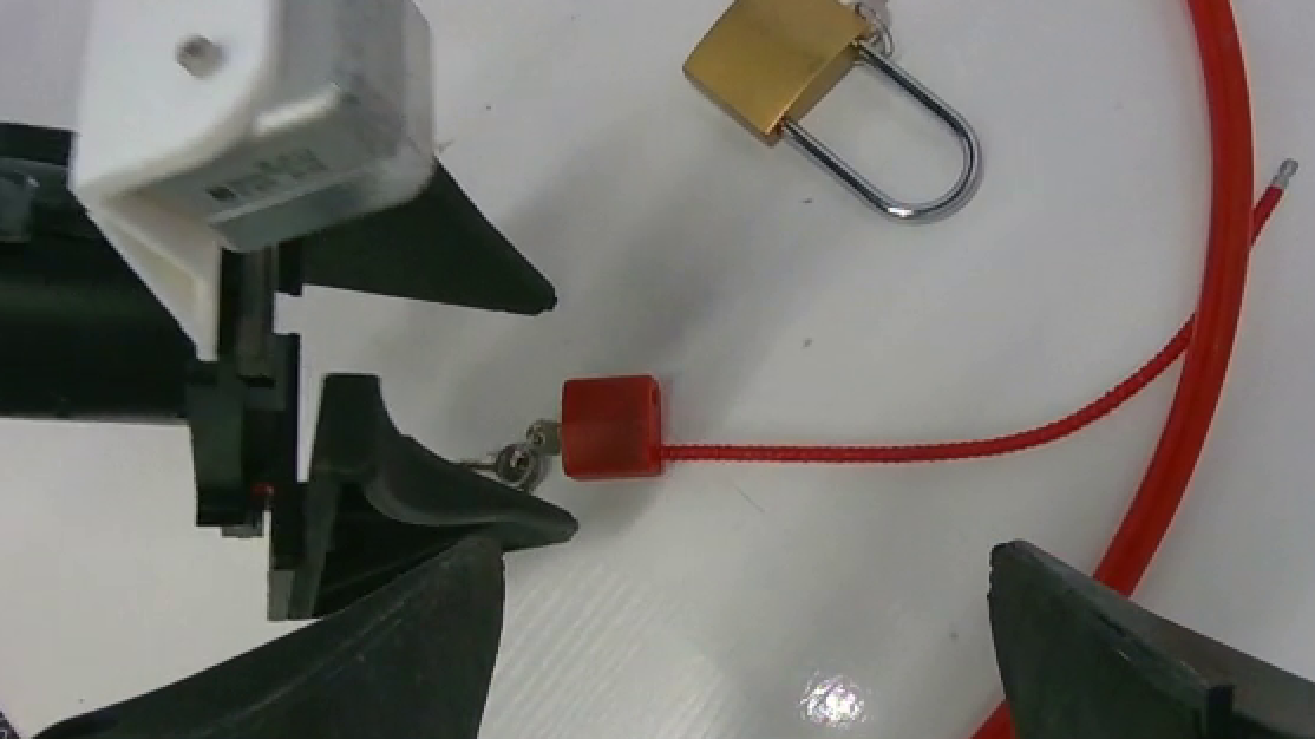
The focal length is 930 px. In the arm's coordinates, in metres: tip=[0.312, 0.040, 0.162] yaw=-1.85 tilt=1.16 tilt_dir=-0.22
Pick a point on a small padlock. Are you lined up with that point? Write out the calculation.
Small padlock: at (784, 43)
Where the gripper would land, going straight down: (821, 641)
Gap right in the picture ≈ -0.006 m
Gap up in the picture ≈ 0.215 m
Picture right, in the arm's axes = (cos(yaw), sin(yaw)) = (cos(-1.85), sin(-1.85)) = (-0.276, -0.961)
Picture up, in the arm's axes = (-sin(yaw), cos(yaw)) = (0.961, -0.276)
Move = gap right · picture right + gap up · picture up = -0.006 · (-0.276, -0.961) + 0.215 · (0.961, -0.276) = (0.208, -0.054) m
New position = tip + move = (0.312, 0.040) + (0.208, -0.054) = (0.520, -0.014) m
Distance to move = √(0.208² + (-0.054)²) = 0.215 m
Lined up (within 0.02 m)? 0.215 ≥ 0.02, so no
